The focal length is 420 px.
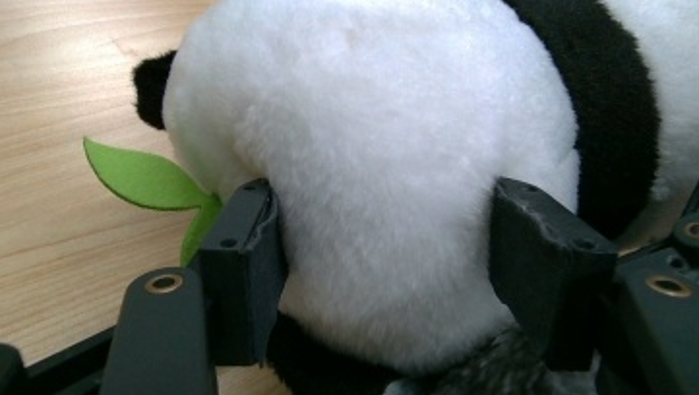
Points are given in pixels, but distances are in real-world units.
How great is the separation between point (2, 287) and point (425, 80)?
15.1 cm

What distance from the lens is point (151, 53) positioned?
0.771ft

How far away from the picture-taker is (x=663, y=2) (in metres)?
0.133

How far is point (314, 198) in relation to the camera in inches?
3.61

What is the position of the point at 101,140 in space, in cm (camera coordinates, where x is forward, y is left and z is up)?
(18.8, 11.2, 2.6)

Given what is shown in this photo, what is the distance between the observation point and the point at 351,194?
9.9cm

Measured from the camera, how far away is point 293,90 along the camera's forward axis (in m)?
0.103

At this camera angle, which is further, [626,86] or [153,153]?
[153,153]

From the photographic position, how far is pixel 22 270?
0.469ft

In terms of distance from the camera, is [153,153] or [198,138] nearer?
[198,138]

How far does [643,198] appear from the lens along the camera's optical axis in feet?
0.440

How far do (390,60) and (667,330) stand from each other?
8.0 centimetres

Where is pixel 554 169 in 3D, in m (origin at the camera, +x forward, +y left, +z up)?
(0.104, -0.050, 0.007)

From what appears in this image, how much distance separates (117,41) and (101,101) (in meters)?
0.052

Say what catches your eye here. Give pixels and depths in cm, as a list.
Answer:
- green felt leaf (140,177): 17.9 cm
- panda (368,117): 10.1 cm

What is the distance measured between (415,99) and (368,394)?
0.245 feet

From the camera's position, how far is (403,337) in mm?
103

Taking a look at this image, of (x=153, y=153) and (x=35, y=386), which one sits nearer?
(x=35, y=386)
